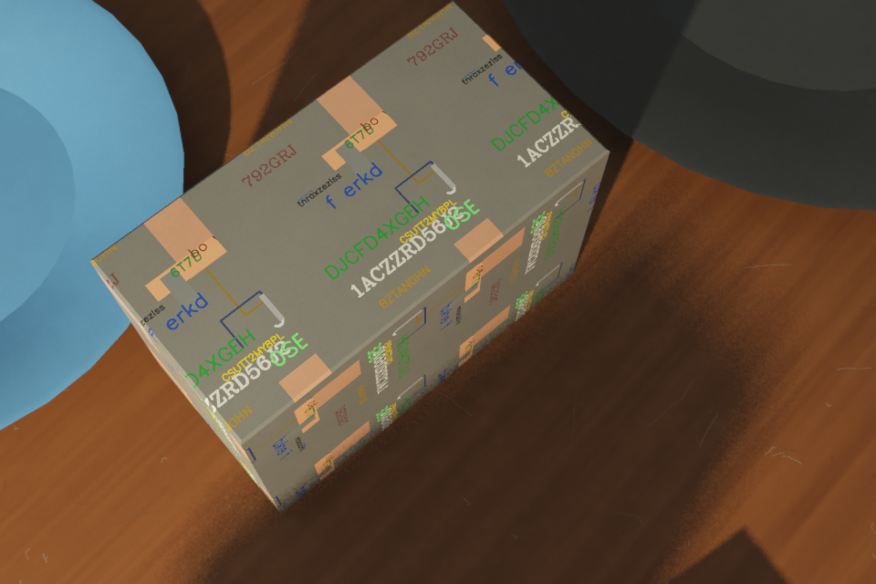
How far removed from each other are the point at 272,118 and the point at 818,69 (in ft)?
0.625

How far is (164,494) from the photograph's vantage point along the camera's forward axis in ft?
1.146

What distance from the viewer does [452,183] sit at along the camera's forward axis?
295mm

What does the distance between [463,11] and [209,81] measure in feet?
0.406

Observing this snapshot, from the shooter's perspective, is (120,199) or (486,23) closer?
(120,199)

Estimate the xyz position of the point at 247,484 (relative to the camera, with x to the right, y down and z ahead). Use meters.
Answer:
(-0.058, 0.058, 0.350)

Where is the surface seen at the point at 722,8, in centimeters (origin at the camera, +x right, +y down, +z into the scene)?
(10.1, -10.1, 41.2)

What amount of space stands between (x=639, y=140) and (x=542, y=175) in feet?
0.290

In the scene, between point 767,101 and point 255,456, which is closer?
point 255,456

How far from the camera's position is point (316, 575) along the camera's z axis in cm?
34.1

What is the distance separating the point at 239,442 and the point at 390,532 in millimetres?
90

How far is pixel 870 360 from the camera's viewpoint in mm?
368

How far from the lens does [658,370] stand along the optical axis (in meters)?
0.365

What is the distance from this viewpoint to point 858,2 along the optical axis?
1.357ft

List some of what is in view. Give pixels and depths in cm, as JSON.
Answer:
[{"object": "box", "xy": [360, 250], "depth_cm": 28.8}]

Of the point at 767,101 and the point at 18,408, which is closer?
the point at 18,408

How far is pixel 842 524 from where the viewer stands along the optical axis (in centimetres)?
34.8

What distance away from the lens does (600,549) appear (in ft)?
1.130
